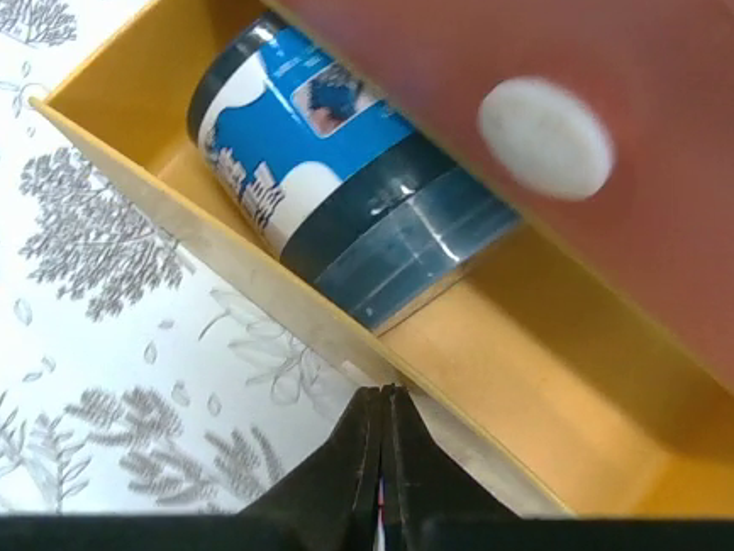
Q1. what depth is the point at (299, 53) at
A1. 0.143 m

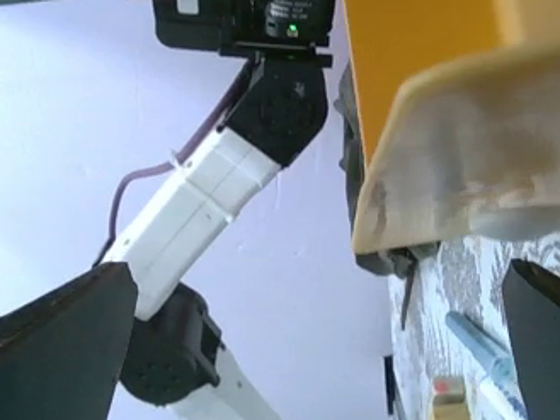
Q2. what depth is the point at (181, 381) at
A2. 0.568 m

